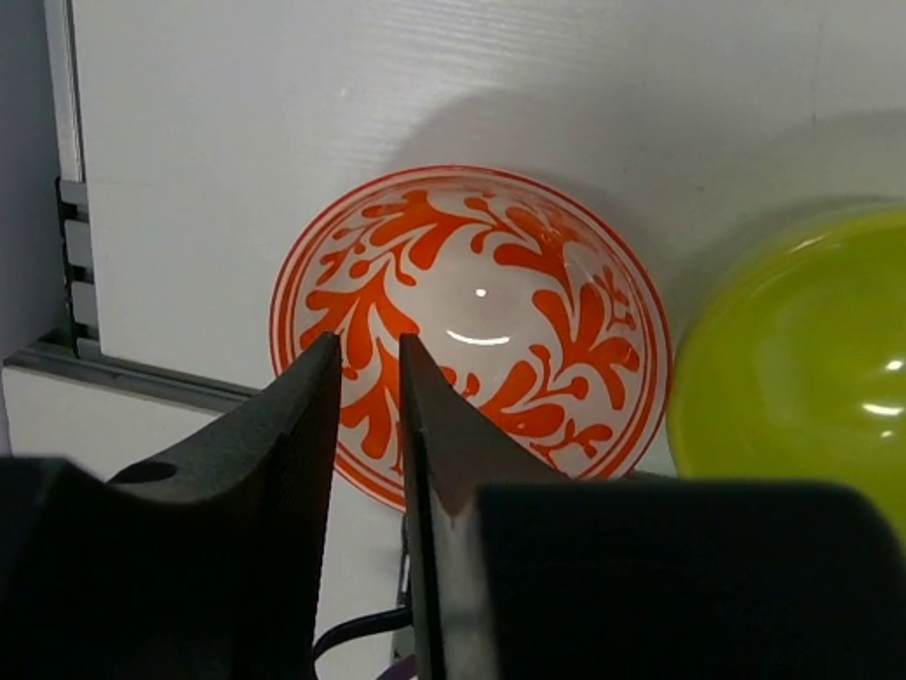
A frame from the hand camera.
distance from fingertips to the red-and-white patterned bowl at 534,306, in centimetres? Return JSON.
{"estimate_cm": 9.5}
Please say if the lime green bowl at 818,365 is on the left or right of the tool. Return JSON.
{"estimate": "right"}
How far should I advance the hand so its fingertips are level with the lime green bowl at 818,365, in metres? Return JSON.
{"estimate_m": 0.027}
